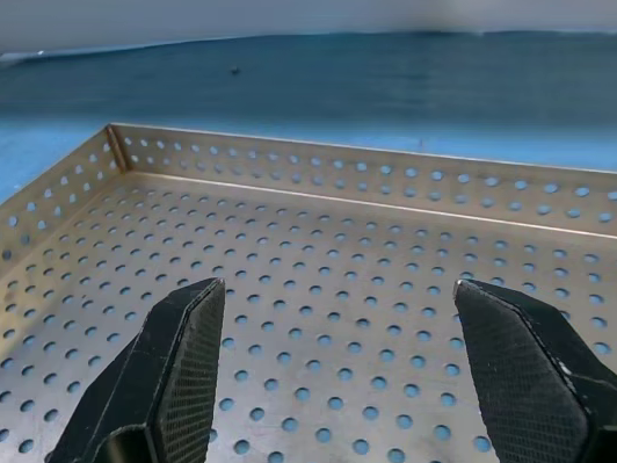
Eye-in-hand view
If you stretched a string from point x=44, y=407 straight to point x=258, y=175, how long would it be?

Around 18.5 centimetres, point to point.

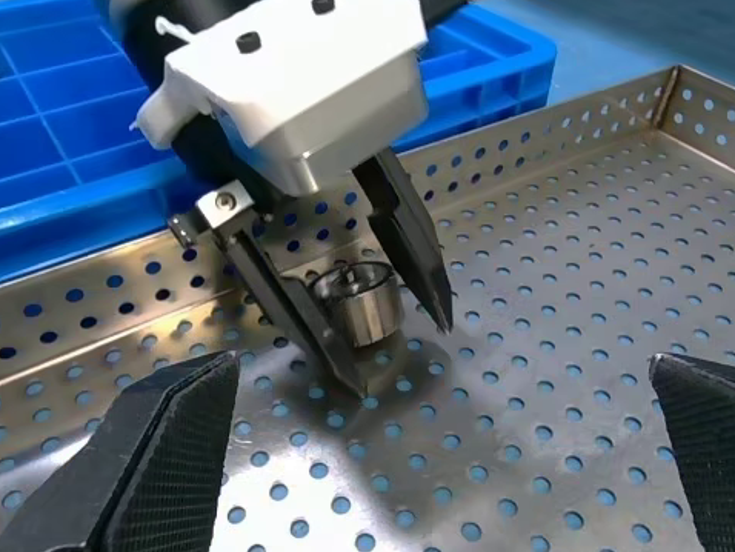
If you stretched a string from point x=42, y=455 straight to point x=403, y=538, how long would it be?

Around 12.8 centimetres, point to point.

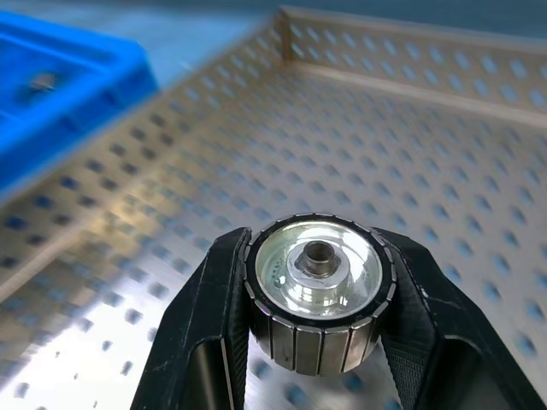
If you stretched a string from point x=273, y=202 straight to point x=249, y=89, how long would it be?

Around 10.4 centimetres, point to point.

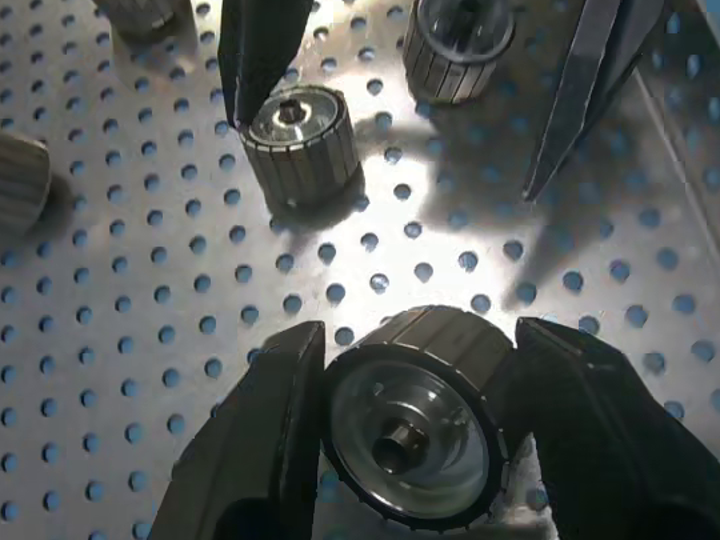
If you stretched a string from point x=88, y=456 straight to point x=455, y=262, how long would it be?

Around 13.3 centimetres, point to point.

